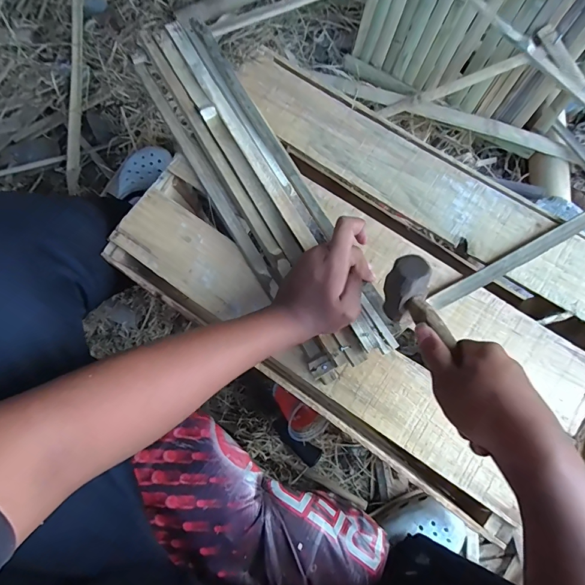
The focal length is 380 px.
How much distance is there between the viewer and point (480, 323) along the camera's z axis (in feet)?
1.471

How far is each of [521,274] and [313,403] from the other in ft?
0.958

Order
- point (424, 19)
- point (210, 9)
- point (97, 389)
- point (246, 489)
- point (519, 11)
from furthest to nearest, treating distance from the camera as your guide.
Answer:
point (210, 9) → point (424, 19) → point (519, 11) → point (246, 489) → point (97, 389)

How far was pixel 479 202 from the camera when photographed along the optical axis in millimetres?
476

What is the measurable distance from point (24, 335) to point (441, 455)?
46.5 cm

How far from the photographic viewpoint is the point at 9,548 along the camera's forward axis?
0.232 m

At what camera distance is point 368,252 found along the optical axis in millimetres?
474

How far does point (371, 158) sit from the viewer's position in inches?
19.41

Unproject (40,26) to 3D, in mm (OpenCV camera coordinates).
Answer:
(-635, -672, 948)

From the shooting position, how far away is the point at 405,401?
1.451ft

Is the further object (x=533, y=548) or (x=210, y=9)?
(x=210, y=9)

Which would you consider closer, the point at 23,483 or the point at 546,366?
the point at 23,483

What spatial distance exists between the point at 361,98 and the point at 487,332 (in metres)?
0.634

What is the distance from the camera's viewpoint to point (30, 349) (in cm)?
39.1

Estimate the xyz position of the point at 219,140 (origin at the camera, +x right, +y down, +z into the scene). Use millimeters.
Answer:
(-96, -200, 495)

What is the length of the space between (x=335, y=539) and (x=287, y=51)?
102.3 cm

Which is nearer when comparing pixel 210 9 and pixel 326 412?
pixel 326 412

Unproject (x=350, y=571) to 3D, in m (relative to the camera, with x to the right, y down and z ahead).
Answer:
(0.076, 0.363, 0.490)

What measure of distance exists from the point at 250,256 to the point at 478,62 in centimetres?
70.0

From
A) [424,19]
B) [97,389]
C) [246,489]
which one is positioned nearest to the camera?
[97,389]

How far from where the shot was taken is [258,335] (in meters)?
0.366

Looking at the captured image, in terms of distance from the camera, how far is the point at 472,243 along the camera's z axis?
0.466 m

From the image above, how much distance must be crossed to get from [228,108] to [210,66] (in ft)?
0.229
